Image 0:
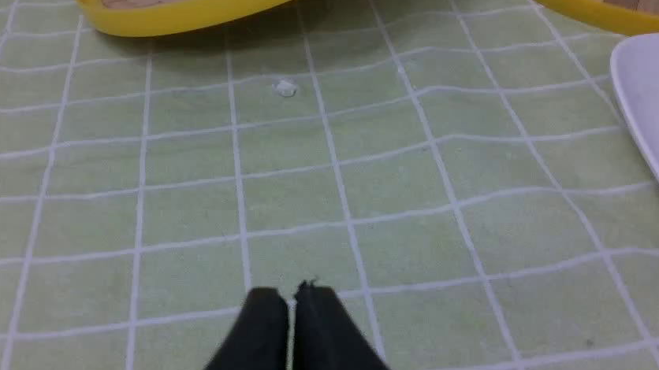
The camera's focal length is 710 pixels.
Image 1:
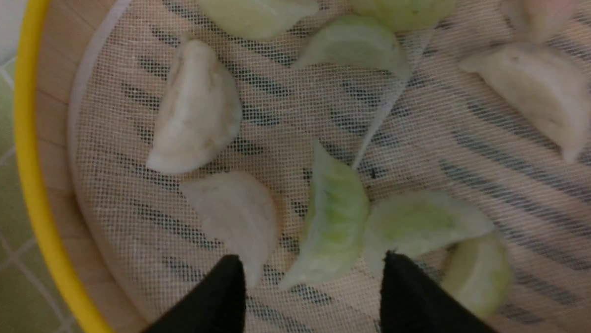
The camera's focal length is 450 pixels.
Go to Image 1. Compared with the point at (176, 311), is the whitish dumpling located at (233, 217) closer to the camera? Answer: No
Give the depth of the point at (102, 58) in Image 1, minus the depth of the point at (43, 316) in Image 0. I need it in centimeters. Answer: -11.6 cm
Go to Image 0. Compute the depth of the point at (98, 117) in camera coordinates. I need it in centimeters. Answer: 38.2 cm
